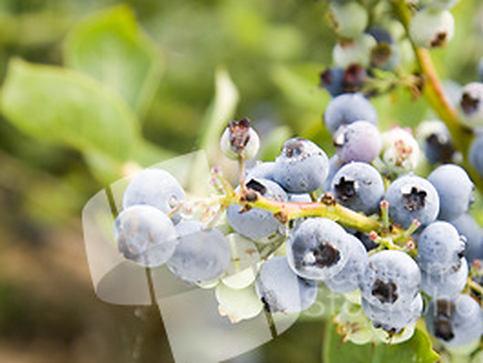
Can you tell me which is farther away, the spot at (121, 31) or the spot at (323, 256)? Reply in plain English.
Between the spot at (121, 31) and the spot at (323, 256), the one lying at greater depth is the spot at (121, 31).
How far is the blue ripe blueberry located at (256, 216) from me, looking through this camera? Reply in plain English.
The depth of the blue ripe blueberry located at (256, 216) is 28.4 centimetres.
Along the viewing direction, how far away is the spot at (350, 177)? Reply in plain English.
The camera sees the spot at (350, 177) at a depth of 29.6 centimetres.
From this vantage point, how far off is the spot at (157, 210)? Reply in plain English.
The distance between the lens and the spot at (157, 210) is 28.0 centimetres.
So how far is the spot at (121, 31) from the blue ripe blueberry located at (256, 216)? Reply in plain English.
Straight-line distance, the spot at (121, 31) to the blue ripe blueberry located at (256, 216): 22.0 centimetres.
